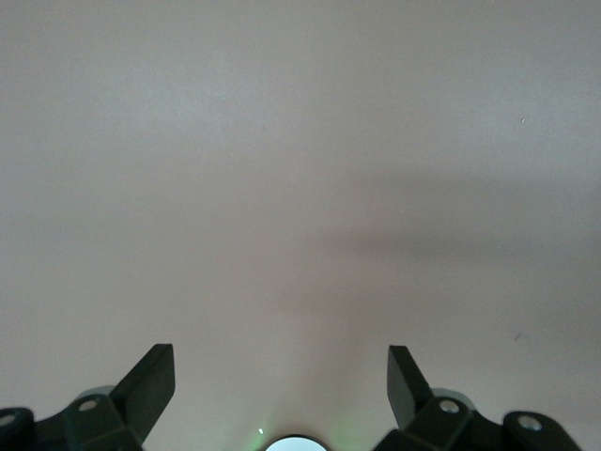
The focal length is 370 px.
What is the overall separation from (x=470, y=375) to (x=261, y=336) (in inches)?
15.70

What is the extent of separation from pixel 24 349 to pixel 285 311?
1.675 ft

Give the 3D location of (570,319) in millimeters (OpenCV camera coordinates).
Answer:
(477, 161, 644)

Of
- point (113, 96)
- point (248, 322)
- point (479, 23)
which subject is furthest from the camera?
point (248, 322)

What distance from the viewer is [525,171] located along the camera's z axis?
22.96 inches

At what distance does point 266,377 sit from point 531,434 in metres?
0.657

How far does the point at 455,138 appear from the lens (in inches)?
22.60

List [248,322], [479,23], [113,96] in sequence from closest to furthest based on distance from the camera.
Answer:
[479,23]
[113,96]
[248,322]

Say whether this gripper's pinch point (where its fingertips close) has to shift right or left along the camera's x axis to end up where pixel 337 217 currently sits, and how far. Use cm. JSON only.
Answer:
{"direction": "right", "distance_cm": 6.7}

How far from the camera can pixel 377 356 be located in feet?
2.211

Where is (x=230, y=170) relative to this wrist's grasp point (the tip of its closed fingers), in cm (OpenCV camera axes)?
(-10.9, -15.9, 43.4)

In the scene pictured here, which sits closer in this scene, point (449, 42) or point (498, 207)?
point (449, 42)

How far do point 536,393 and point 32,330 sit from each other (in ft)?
3.159

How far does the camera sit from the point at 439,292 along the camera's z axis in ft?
2.095

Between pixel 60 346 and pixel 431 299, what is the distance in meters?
0.700

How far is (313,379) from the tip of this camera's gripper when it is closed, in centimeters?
57.2

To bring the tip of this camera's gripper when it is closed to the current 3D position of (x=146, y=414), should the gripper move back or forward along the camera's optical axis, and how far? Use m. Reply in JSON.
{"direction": "back", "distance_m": 0.038}

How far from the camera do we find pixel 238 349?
0.679 metres

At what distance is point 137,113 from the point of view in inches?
22.87

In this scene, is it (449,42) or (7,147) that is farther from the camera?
(7,147)

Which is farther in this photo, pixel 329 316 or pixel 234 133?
pixel 329 316

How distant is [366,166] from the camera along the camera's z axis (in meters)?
0.589

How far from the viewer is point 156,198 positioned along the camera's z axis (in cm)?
61.4

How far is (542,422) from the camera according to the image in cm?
9.4

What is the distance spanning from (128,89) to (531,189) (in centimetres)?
67.0

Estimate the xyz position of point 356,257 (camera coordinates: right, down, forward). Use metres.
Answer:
(0.091, 0.049, 0.627)

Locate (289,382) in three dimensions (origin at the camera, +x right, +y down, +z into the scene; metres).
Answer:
(-0.026, 0.293, 0.694)
